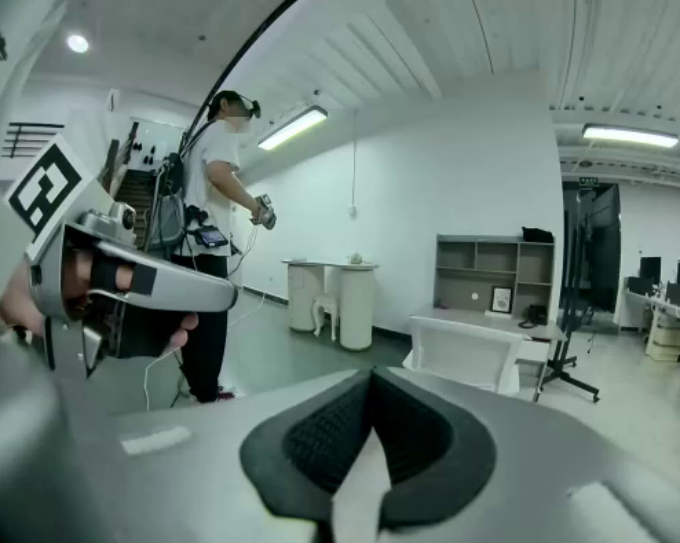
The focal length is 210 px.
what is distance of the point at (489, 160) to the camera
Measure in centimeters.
127.3 cm.
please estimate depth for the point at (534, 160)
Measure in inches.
40.6 in.
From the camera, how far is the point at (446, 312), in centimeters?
142.4 cm.
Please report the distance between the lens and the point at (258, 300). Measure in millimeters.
3519 mm.
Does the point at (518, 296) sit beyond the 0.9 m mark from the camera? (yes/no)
Yes.
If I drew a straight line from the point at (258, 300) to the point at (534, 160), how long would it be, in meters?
4.007 m.
